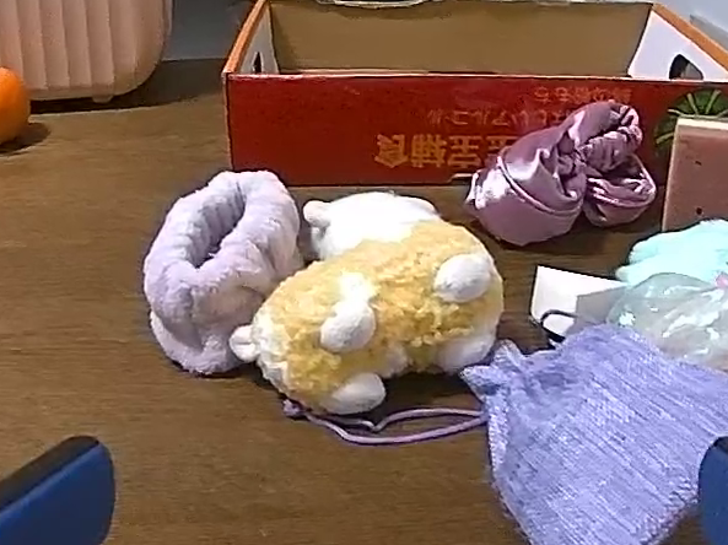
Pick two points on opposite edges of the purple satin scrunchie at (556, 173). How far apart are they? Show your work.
True span ≈ 5.5 cm
Edge pixels: (546, 128), (572, 229)
Span in pixels = √((572 - 546)² + (229 - 128)²) = 104 px
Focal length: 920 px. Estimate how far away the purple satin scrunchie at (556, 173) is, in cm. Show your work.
Distance from the camera = focal length × true span / span in pixels = 920 × 5.5 / 104 = 48.7 cm
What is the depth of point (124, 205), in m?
0.527
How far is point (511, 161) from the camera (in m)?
0.473
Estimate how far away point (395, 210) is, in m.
0.413
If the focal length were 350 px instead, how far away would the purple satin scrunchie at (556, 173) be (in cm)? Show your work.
Distance from the camera = focal length × true span / span in pixels = 350 × 5.5 / 104 = 18.5 cm
